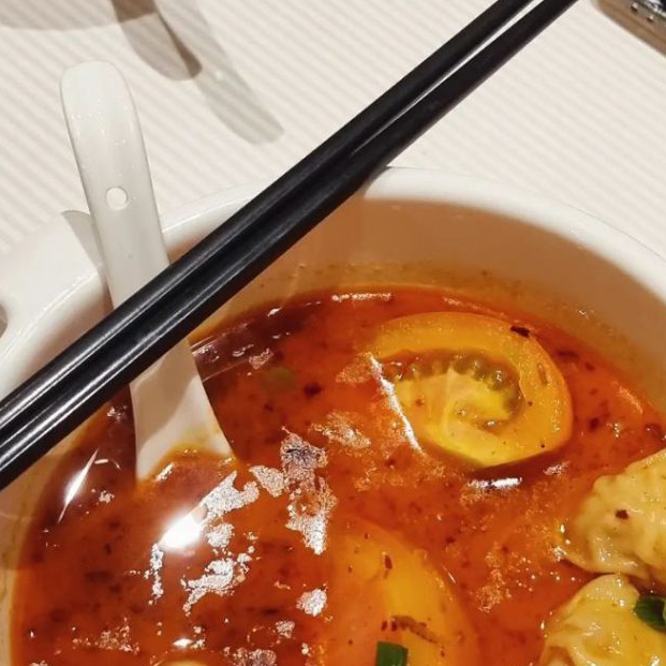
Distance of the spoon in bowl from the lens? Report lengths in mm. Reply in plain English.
The spoon in bowl sits about 390 mm away.
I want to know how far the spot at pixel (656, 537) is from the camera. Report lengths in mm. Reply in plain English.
407 mm from the camera.
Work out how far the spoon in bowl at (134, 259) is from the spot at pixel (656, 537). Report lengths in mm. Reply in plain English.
roughly 140 mm
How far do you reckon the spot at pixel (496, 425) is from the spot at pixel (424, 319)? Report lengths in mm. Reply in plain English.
About 35 mm.
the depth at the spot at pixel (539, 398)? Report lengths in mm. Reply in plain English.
The spot at pixel (539, 398) sits about 436 mm away.
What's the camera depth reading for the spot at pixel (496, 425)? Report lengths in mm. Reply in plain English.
Approximately 436 mm.
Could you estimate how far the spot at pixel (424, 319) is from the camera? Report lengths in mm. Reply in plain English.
The depth is 445 mm.
